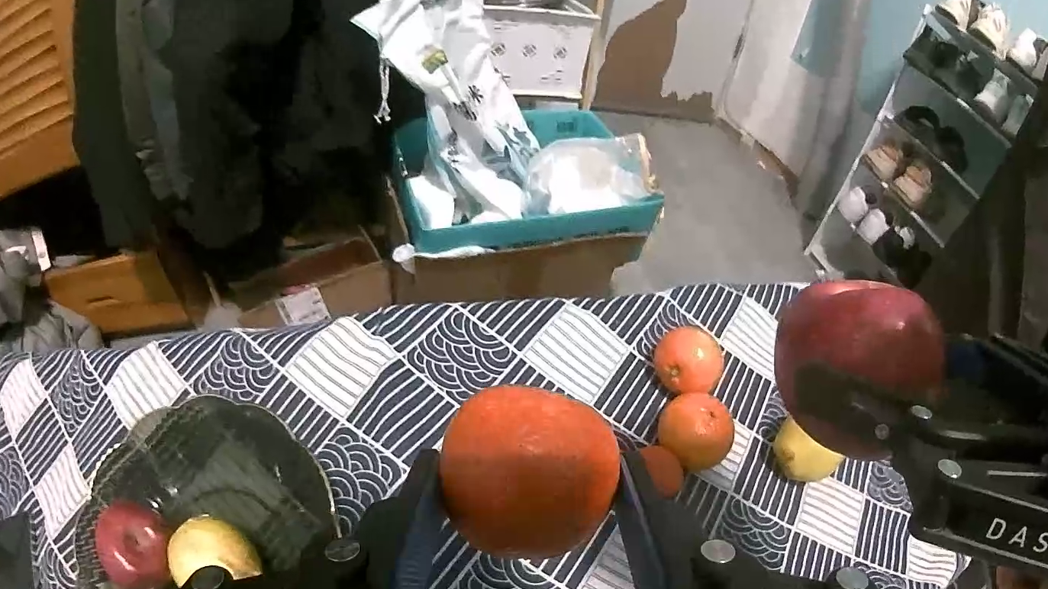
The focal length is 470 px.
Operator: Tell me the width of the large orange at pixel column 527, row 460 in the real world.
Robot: I'd say 1.6in.
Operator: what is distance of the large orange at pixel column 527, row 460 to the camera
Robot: Maybe 3.9in.
